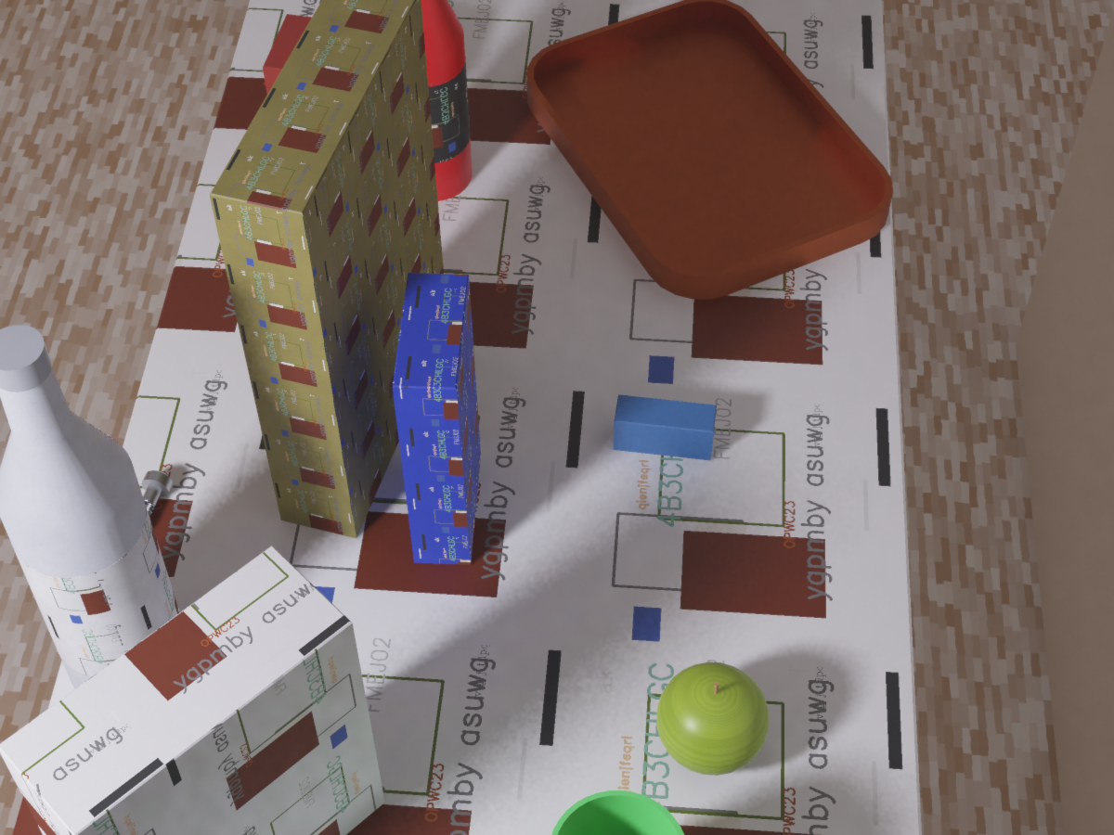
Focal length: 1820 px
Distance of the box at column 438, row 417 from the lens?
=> Around 42.0 inches.
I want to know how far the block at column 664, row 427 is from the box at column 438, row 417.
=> Around 8.1 inches.
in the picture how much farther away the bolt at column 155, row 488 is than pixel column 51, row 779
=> Around 13.4 inches.
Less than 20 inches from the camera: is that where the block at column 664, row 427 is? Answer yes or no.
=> No.
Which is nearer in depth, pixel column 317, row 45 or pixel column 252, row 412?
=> Pixel column 317, row 45.
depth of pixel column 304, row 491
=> Around 46.3 inches.
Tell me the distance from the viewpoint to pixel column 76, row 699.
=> Around 35.4 inches.
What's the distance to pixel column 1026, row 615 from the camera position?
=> Around 84.3 inches.
